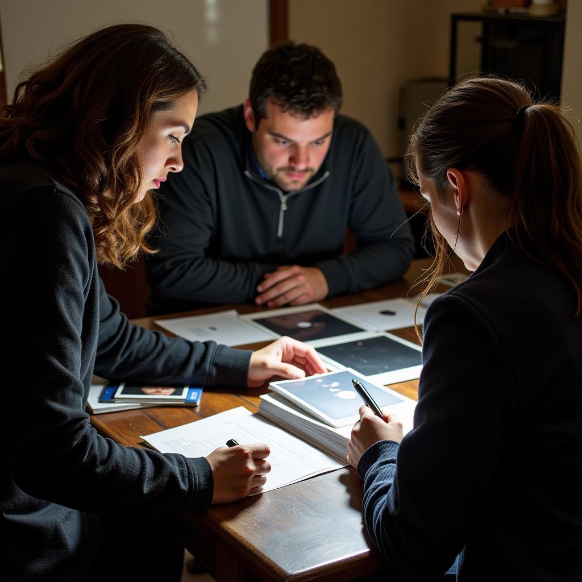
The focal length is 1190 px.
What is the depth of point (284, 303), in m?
2.53
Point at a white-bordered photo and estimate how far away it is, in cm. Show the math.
Position in the image: (339, 396)
Edges: (270, 387), (415, 403)
Size in the image = √((415 - 270)² + (403 - 387)²) = 146 px
Real size ≈ 23.8 cm
Depth = focal length · real size / size in the image = 1190 · 23.8 / 146 = 194.0 cm
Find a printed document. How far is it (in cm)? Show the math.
Position in the image: (249, 432)
Edges: (141, 437), (345, 464)
Size in the image = √((345 - 141)² + (464 - 437)²) = 206 px
Real size ≈ 31.8 cm
Depth = focal length · real size / size in the image = 1190 · 31.8 / 206 = 183.7 cm
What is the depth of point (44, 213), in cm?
159.5
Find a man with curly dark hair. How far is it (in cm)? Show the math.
Position in the image: (279, 198)
Edges: (165, 312), (344, 116)
Size in the image = √((344 - 165)² + (312 - 116)²) = 265 px
Real size ≈ 59.4 cm
Depth = focal length · real size / size in the image = 1190 · 59.4 / 265 = 266.7 cm
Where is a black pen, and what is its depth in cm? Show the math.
Position in the image: (367, 398)
Edges: (352, 378), (383, 419)
Size in the image = √((383 - 352)² + (419 - 378)²) = 51 px
Real size ≈ 8.0 cm
Depth = focal length · real size / size in the image = 1190 · 8.0 / 51 = 186.7 cm
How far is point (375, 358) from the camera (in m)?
2.17
